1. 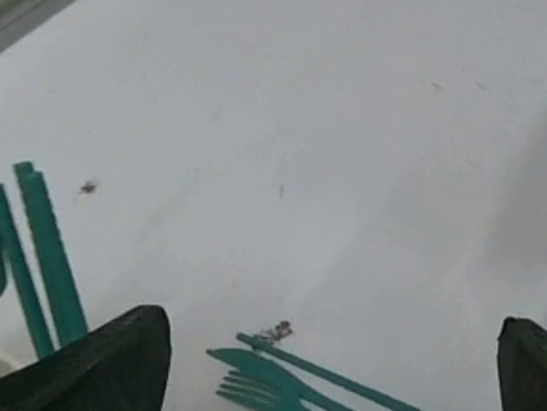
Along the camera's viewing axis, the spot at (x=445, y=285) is 19 in out.
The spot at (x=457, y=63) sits 24 in from the camera.
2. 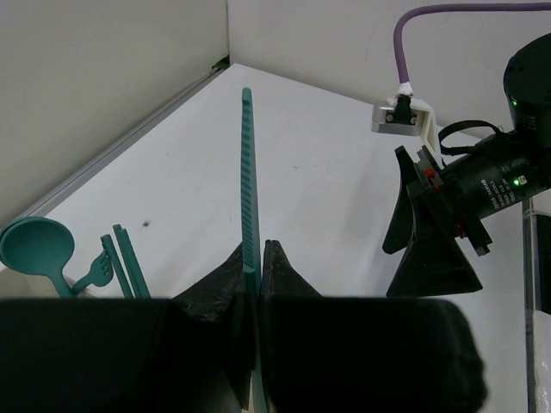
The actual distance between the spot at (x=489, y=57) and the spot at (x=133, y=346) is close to 31 in.
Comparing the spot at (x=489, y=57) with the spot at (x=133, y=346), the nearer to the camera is the spot at (x=133, y=346).
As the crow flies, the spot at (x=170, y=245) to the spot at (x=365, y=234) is 12 in.
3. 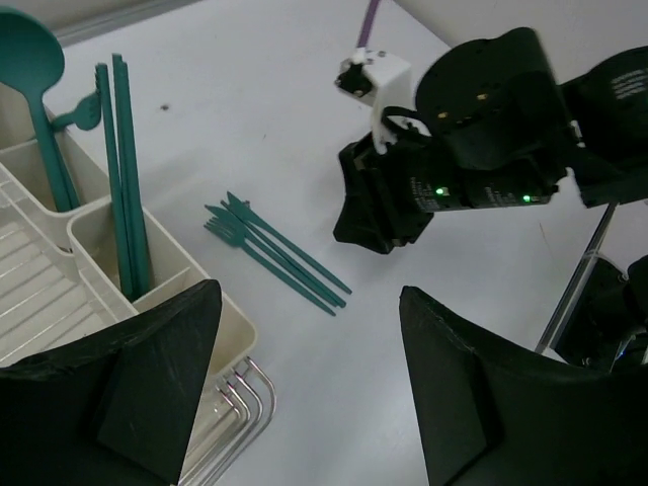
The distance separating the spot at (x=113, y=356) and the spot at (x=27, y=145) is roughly 9 in.
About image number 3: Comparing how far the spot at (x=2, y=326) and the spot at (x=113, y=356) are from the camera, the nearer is the spot at (x=113, y=356).
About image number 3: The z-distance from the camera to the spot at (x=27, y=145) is 10 in.
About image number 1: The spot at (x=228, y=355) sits 17 in from the camera.
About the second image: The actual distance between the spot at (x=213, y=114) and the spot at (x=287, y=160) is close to 8 in.
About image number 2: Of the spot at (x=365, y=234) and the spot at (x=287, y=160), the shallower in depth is the spot at (x=365, y=234).
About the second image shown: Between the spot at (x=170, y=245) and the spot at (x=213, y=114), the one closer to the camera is the spot at (x=170, y=245).
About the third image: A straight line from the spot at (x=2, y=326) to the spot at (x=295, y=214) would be 12 in long.
